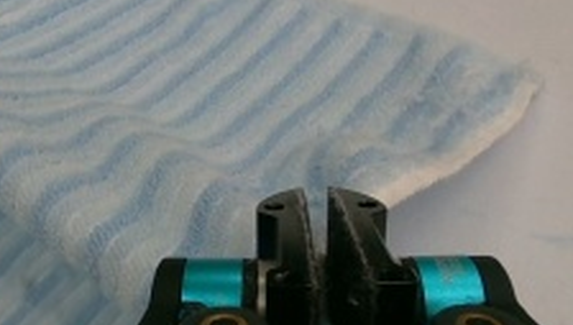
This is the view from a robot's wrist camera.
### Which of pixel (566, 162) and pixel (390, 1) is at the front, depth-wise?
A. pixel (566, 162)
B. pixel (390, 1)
A

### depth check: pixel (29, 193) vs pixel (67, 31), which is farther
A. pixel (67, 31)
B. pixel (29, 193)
A

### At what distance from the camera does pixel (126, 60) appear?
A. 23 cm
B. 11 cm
A

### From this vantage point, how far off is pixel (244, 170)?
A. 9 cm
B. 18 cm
B

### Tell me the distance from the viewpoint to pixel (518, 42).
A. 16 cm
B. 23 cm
B

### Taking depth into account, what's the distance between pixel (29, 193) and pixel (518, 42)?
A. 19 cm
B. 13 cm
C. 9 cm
A

